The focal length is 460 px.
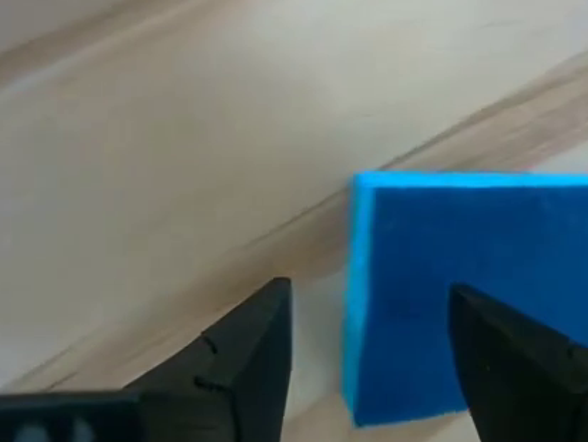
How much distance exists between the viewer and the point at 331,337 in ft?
0.397

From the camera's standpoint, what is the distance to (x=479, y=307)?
0.286ft

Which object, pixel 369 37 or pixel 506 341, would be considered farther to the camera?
pixel 369 37

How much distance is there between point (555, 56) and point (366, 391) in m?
0.095

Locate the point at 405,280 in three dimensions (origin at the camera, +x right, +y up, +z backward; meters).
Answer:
(0.026, -0.014, -0.104)

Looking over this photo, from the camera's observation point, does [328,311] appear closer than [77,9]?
No

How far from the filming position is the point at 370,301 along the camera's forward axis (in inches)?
4.10

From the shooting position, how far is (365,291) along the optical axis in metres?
0.104

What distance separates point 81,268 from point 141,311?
1.6cm

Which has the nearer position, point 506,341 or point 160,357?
point 506,341

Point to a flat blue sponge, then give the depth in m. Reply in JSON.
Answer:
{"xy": [523, 281], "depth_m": 0.113}

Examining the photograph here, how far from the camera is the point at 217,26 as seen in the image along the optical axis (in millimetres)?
93

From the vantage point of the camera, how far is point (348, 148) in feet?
0.348

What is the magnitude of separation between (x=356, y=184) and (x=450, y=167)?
2.6cm

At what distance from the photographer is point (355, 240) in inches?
4.27

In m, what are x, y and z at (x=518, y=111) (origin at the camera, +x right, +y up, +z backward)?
(0.057, 0.028, -0.112)

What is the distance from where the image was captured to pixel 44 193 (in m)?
0.096
